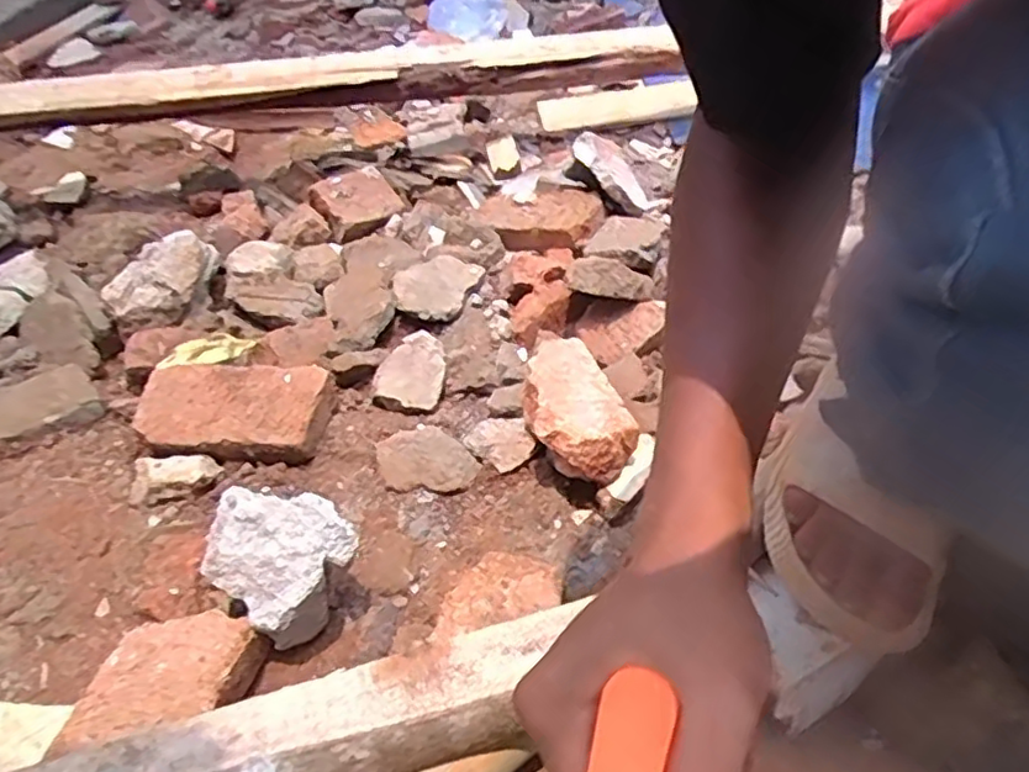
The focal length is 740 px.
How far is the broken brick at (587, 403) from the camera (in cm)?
63.9
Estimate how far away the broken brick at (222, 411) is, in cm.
66.4
